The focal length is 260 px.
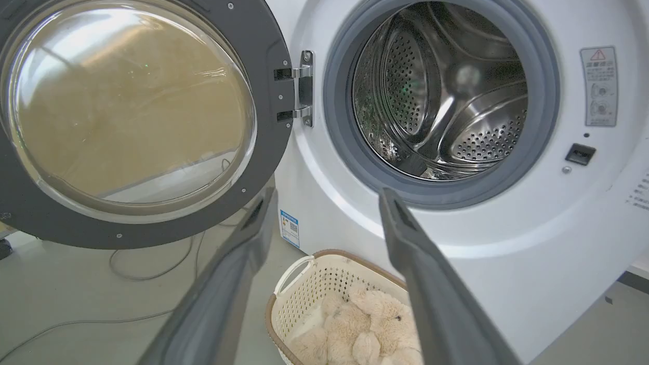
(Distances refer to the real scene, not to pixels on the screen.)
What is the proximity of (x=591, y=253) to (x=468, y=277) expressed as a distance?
0.544ft

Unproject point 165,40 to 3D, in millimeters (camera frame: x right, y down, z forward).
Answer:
(-195, -175, 305)

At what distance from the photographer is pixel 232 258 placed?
0.076m

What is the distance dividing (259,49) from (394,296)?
52.4 centimetres

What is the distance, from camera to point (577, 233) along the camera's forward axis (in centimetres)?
29.8

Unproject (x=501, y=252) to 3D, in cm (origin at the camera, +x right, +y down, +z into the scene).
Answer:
(26.1, 10.4, 37.1)

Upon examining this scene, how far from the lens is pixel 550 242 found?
0.322m

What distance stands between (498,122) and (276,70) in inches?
22.20

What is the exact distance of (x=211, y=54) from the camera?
33.1 centimetres

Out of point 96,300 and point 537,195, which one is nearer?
point 537,195

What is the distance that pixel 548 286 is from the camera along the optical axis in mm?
343

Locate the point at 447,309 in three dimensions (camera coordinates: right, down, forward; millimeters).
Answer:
(30, 32, 63)

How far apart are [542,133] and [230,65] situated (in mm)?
402

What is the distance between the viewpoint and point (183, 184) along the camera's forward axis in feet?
1.235

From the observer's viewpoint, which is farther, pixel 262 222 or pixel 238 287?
pixel 262 222

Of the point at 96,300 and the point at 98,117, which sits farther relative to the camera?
the point at 96,300

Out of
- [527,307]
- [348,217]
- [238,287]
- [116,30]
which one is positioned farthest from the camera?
[348,217]

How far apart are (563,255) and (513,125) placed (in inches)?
15.88

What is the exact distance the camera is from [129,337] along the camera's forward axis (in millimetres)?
547

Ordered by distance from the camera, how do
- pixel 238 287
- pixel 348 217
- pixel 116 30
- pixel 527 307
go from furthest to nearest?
pixel 348 217
pixel 527 307
pixel 116 30
pixel 238 287

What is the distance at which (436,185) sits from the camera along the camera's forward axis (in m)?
0.437

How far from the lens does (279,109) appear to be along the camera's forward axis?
1.515 feet
